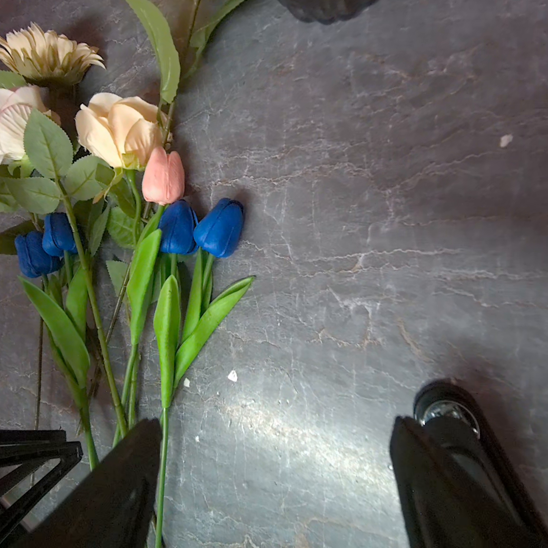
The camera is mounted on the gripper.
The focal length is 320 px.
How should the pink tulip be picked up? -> Grip it gently by its stem so the flower head isn't crushed.
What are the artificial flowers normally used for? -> They are normally used for decoration.
What's the grasp width for the pink tulip @ [162, 175] in m? Roughly is fine. -> 0.03 m
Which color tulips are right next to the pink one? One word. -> Blue
Need to know the nearer one: the object @ [42, 51] or the pink tulip @ [162, 175]. -> The pink tulip
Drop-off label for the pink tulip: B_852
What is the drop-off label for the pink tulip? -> The drop-off label for the pink tulip is B_852.
